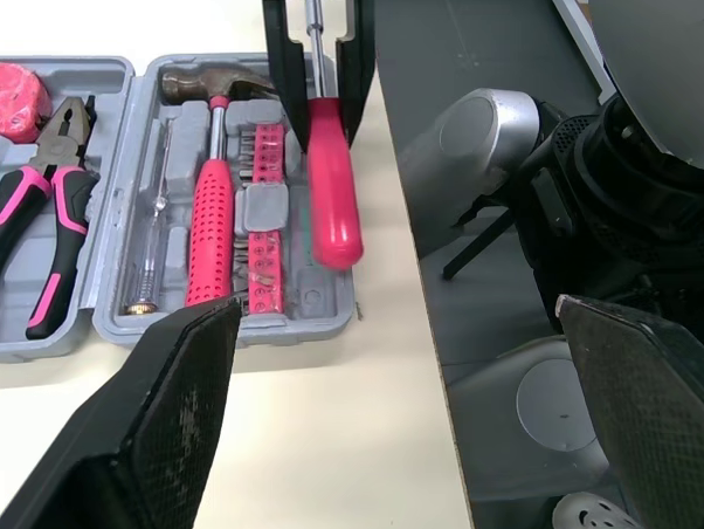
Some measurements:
Is point (x=498, y=180) further away from the camera than point (x=269, y=286)? -> yes
quick q: point (x=296, y=176) under 10 centimetres from the cam? -> no
From the camera, how far is point (x=187, y=234), in centimeters? Roughly is fine. Don't use digits. -> twenty-four centimetres
distance camera point (x=114, y=233)
In centimeters, please. Roughly is fine. Don't use digits. -> twenty-three centimetres
What's the range from the camera to point (x=276, y=358), in centimeters? Roughly is fine. Don't use digits. -> twenty-two centimetres
what depth is point (x=682, y=104) at
In centimeters, please. Roughly is fine. Don't use digits. -> twenty centimetres
